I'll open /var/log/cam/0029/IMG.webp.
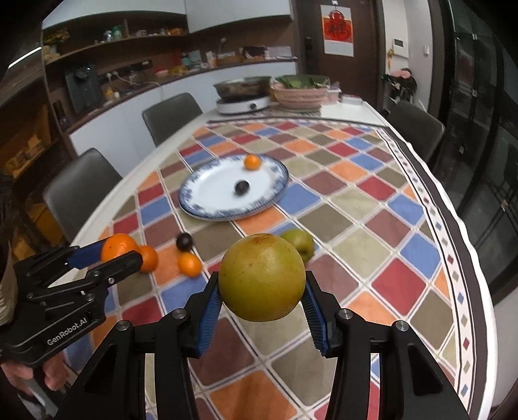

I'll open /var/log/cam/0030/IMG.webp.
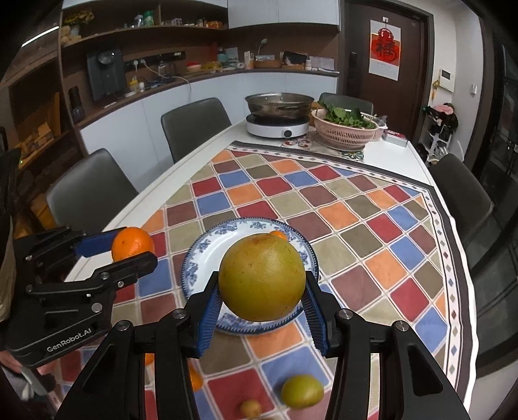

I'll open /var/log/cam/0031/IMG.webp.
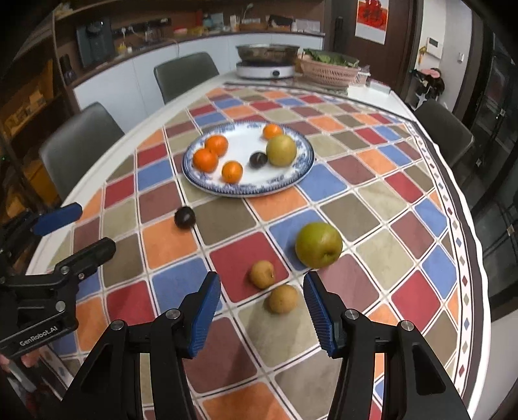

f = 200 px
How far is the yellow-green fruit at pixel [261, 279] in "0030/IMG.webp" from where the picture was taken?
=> 84mm
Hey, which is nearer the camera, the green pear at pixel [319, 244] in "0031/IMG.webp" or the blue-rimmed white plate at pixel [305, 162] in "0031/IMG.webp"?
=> The green pear
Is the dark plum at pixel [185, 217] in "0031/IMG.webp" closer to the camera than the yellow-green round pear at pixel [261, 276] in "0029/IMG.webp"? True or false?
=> False
